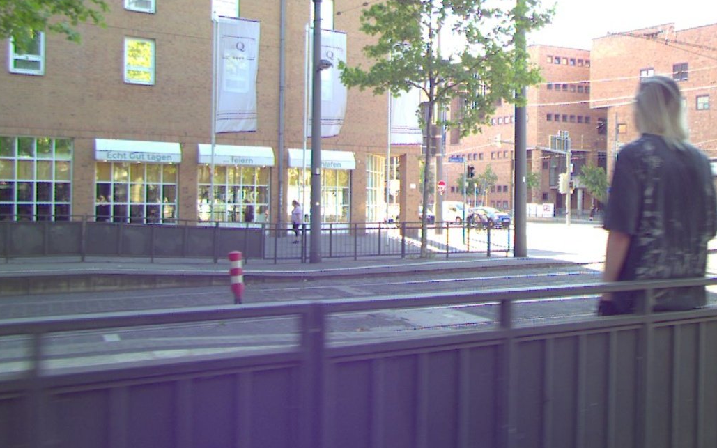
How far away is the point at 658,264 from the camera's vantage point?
2756 mm

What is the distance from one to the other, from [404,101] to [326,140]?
4986 mm

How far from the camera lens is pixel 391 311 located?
31.5ft

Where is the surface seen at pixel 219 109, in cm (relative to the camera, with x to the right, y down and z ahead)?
(-480, -388, 2433)

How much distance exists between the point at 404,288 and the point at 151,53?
64.8 ft

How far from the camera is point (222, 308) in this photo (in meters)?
9.86

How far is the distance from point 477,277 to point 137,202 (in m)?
24.4

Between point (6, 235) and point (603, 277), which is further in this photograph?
point (6, 235)

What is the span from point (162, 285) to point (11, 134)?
16913 mm

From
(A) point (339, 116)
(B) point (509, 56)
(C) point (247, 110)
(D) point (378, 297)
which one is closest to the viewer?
(D) point (378, 297)

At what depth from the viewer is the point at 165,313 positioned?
945cm

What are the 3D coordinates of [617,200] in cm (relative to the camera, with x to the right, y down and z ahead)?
(104, -9, 268)

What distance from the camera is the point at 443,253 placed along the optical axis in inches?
725

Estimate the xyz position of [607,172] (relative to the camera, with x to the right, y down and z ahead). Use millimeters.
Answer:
(1015, -200, 2717)

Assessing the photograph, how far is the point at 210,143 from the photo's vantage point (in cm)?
2869

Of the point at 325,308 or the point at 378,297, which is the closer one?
the point at 325,308

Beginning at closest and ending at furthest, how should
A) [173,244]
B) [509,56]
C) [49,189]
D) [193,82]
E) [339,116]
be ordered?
[173,244]
[509,56]
[49,189]
[193,82]
[339,116]

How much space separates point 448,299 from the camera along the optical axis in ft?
34.8

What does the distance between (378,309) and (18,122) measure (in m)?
21.1

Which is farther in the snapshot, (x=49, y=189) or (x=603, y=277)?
(x=49, y=189)

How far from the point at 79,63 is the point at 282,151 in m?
8.53

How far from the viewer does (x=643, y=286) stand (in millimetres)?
2701

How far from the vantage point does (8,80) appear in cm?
2578
